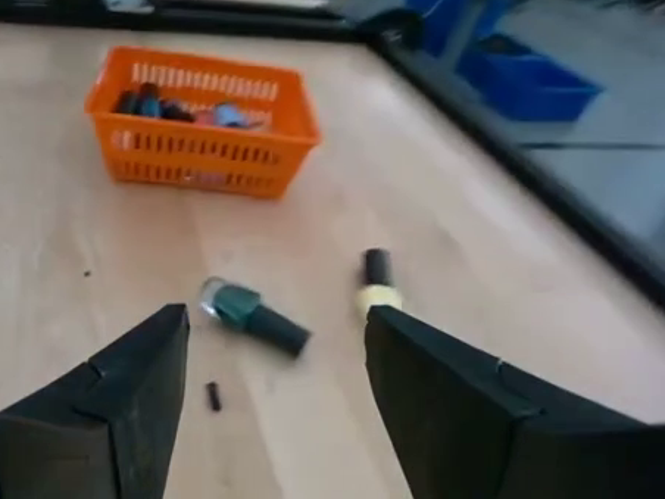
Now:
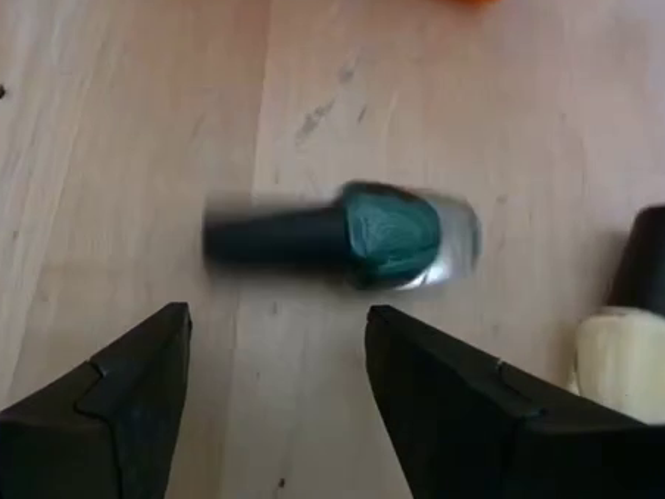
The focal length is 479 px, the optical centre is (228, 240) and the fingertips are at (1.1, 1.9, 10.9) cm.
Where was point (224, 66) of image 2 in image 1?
[181, 244]
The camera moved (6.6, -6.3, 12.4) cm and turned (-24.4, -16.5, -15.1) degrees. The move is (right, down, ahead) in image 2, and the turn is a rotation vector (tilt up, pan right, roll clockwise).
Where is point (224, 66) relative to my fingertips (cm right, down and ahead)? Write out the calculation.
In image 1: (181, 244)
Lens distortion: small
With the camera's turn undone = (181, 244) rotated by (24.4, 16.5, 15.1) degrees = (353, 32)
Parallax in x = 353 - 224 = 129 px
Pixels from centre = 353 - 228 = 125 px
Depth = (focal length * move right - pixels from centre * move ahead) / parallax = (479 * 6.6 - 125 * 12.4) / 129 = (3161.4 - 1550) / 129 = 1611.4 / 129 = 12.5 cm
Right of the camera = (x - centre x) * depth / focal length = (224 - 228) * 12.5 / 479 = -0.1 cm
Down from the camera = (y - centre y) * depth / focal length = (66 - 240) * 12.5 / 479 = -4.5 cm
From the fingertips = (right, down, depth) - fingertips = (-0.1, -4.5, 12.5) - (1.1, 1.9, 10.9) = (-1.2, -6.4, 1.6) cm
Would closing now pinch that exact spot? no
